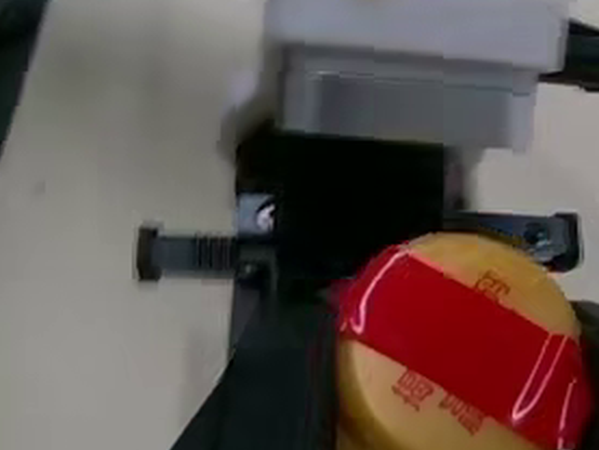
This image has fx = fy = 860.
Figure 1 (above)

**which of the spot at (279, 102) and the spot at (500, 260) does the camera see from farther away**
The farther one is the spot at (279, 102).

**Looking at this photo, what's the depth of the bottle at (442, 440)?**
About 8.2 cm.

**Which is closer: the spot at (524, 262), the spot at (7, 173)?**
Closer: the spot at (524, 262)

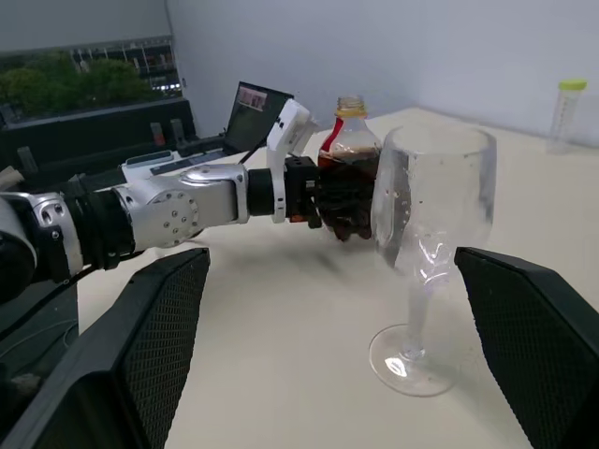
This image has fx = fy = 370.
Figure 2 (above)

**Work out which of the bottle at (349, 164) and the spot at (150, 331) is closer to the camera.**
The spot at (150, 331), I think.

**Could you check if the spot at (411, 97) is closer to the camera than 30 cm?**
no

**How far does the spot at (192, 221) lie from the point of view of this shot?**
The depth is 34.0 cm.

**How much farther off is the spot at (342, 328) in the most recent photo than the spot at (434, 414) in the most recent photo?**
Depth difference is 6.9 cm.

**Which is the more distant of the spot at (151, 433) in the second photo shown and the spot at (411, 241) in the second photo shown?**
The spot at (411, 241) in the second photo shown sits farther back.

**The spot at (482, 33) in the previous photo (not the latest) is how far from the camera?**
12.8 cm from the camera.

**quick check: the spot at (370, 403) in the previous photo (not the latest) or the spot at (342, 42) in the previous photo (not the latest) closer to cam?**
The spot at (370, 403) in the previous photo (not the latest) is nearer the lens.

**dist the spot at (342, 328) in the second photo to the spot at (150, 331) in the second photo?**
About 26.8 cm, straight-line.

